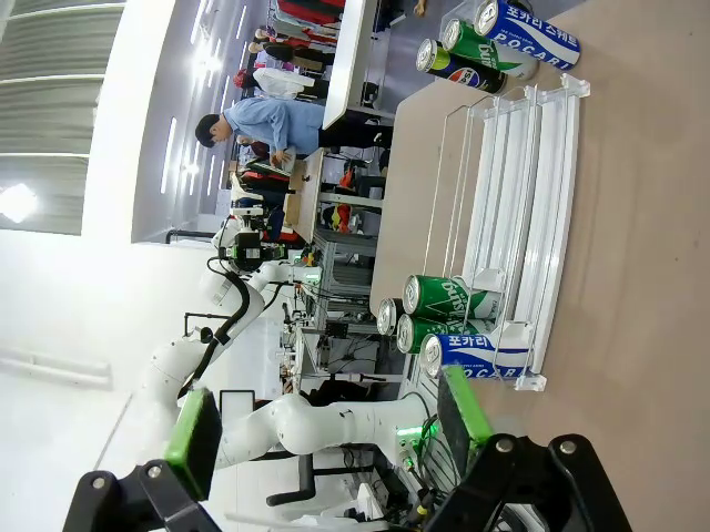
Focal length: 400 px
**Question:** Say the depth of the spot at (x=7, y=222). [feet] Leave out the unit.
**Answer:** 10

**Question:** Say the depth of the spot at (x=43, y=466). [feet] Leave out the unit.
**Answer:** 8

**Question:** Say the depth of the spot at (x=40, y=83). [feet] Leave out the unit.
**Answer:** 9

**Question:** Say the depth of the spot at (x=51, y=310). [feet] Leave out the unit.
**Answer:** 11

